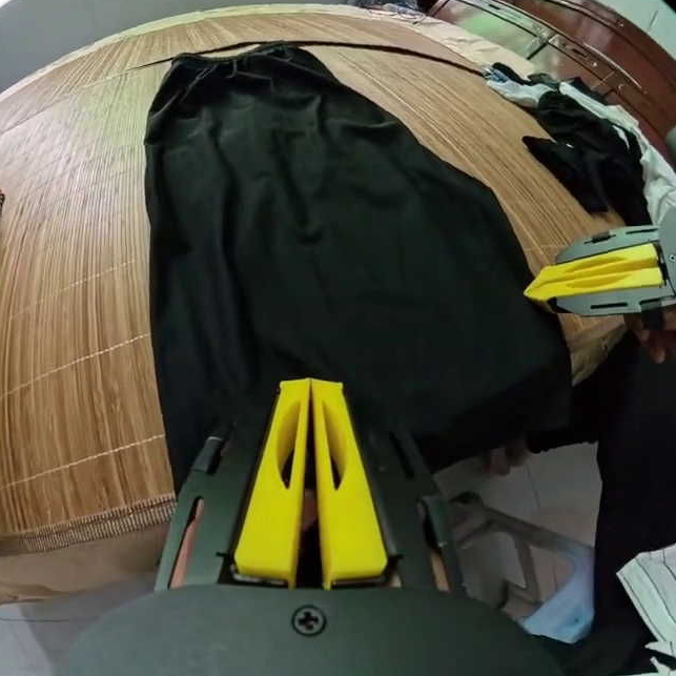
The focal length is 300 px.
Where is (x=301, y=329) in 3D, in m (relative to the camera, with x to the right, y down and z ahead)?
(-0.033, -0.008, 0.270)

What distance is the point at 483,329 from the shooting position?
297 millimetres

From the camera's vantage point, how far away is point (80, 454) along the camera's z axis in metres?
0.19

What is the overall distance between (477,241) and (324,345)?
9.41 inches

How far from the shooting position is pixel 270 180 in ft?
1.10

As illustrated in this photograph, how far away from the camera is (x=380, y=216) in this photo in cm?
33.8

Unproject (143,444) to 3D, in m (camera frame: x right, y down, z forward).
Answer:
(-0.164, 0.085, 0.204)

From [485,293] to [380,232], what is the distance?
0.442 ft

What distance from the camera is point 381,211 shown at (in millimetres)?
341

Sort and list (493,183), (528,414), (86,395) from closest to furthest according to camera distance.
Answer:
(86,395), (528,414), (493,183)

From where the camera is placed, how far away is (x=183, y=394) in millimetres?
218

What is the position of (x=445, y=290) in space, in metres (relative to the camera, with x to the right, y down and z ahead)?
(0.114, -0.053, 0.309)

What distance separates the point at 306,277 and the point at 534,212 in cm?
45.5

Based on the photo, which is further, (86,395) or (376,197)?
(376,197)

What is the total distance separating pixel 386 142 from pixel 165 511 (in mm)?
526

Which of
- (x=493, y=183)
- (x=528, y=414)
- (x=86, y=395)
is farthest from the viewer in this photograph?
(x=493, y=183)

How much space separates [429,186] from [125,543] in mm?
528

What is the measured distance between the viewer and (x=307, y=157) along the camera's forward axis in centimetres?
36.2

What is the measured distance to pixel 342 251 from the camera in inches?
12.24

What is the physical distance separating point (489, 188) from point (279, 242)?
31.9cm

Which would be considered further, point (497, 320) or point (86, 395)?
point (497, 320)

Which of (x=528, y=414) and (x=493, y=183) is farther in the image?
(x=493, y=183)

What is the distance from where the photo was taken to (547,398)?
0.30m
